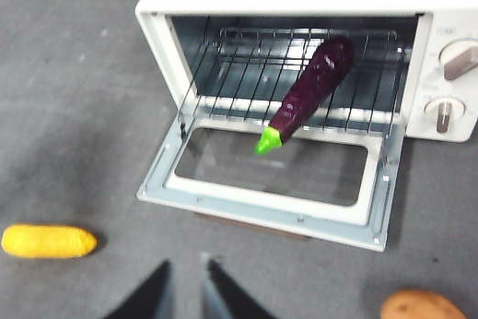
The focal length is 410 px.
(1) Which one's nearer, the eggplant or the corn?
Solution: eggplant
(2) how wide is the corn, more than 0.03 m?
Solution: Yes
(3) Can u tell how long the corn is
(Unit: m) Round it. Number only.
Solution: 0.13
(4) Give me a length estimate for the eggplant. (Unit: m) Round it. Number only.
Solution: 0.14
(5) What does the eggplant measure across in m? Round it. Number only.
Solution: 0.04
